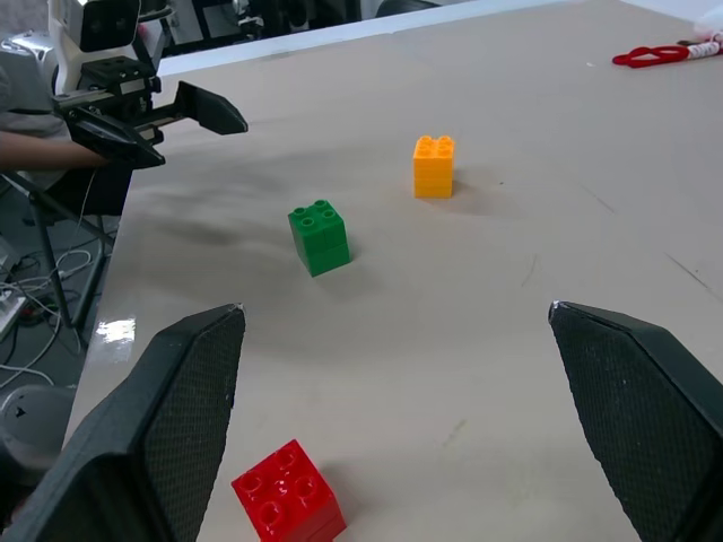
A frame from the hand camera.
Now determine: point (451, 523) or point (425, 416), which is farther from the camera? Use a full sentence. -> Looking at point (451, 523) and point (425, 416), the one further back is point (425, 416).
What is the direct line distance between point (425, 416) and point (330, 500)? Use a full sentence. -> The distance separating point (425, 416) and point (330, 500) is roughly 7.3 cm.
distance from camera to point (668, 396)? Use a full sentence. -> Judging by eye, point (668, 396) is 6.5 cm from the camera.
